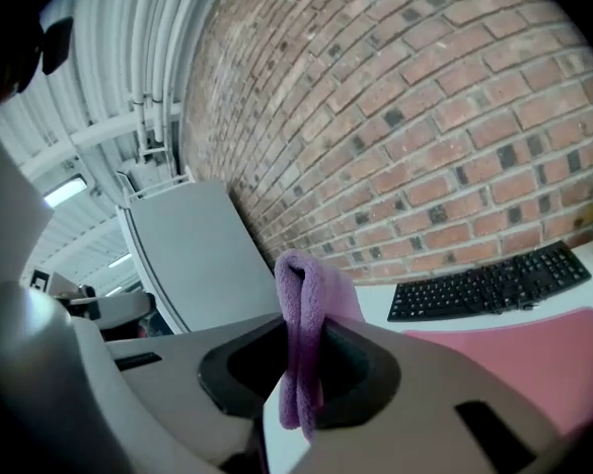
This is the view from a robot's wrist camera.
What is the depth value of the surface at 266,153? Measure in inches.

21.9 in

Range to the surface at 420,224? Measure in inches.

12.0 in

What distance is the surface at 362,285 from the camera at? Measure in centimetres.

50.6 cm

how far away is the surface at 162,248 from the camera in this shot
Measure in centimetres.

54.6 cm

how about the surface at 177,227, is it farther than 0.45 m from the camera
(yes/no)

Yes

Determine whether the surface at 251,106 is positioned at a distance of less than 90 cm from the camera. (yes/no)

Yes

